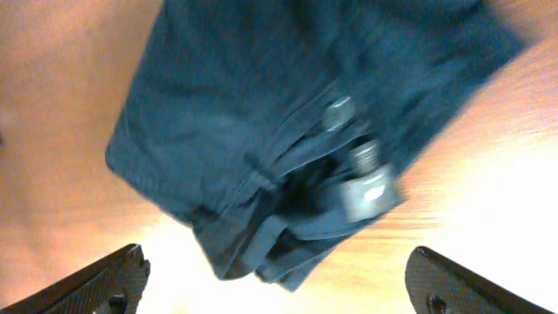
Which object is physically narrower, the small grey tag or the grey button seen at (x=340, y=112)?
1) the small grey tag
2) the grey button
2

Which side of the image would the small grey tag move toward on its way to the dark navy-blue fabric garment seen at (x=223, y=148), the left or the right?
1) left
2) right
1

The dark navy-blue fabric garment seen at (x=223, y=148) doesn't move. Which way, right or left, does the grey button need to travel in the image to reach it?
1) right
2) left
2

